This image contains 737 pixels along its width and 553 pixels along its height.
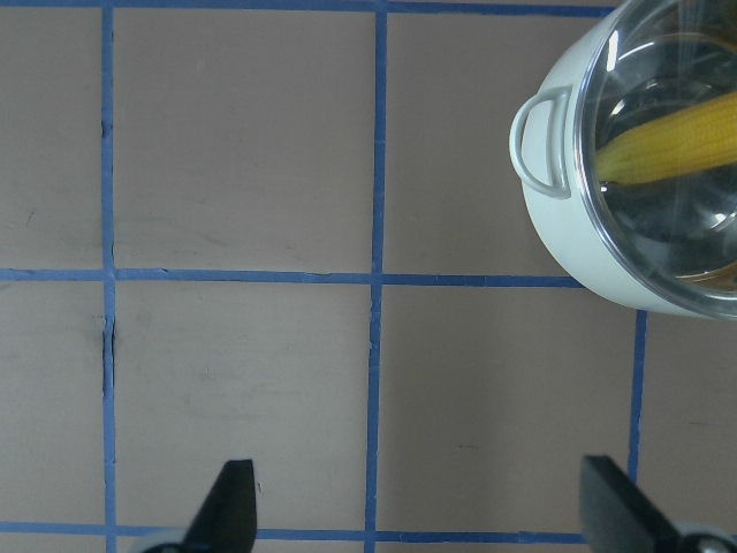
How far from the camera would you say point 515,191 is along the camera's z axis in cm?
47.1

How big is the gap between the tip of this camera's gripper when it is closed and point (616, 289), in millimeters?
281

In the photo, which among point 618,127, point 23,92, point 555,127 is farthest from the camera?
point 23,92

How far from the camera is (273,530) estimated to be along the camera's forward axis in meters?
0.490

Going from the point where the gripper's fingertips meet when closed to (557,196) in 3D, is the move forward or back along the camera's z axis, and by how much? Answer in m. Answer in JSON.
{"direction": "forward", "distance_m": 0.194}

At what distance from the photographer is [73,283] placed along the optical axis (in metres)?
0.475

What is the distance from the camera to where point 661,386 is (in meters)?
0.484

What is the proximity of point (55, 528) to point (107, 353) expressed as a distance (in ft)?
0.566

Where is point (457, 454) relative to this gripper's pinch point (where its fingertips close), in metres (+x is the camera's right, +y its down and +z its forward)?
(0.065, 0.105, 0.326)

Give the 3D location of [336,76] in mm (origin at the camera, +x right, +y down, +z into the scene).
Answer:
(-32, -173, 464)

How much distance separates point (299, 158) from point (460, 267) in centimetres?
17.2

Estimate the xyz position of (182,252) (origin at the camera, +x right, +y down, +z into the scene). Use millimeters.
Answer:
(-170, -20, 474)

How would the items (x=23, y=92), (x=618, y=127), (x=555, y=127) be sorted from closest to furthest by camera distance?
(x=555, y=127)
(x=618, y=127)
(x=23, y=92)

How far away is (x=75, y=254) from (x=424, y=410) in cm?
34.2

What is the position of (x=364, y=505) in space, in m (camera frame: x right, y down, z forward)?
(-0.008, 0.211, 0.489)

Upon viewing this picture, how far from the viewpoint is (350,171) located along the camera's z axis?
47.0 centimetres

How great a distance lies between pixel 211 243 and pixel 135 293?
82 millimetres

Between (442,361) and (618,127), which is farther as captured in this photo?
(442,361)

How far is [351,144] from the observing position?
46.8 centimetres

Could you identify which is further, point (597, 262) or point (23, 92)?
point (23, 92)

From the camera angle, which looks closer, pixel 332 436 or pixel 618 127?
pixel 618 127

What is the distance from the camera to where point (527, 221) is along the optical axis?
0.473 m

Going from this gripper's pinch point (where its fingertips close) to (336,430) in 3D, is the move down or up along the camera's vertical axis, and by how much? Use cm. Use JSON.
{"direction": "down", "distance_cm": 8.2}

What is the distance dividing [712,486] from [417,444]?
0.906 ft

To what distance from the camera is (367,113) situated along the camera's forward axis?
467 millimetres

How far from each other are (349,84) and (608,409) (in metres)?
0.373

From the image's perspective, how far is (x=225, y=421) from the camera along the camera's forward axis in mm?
483
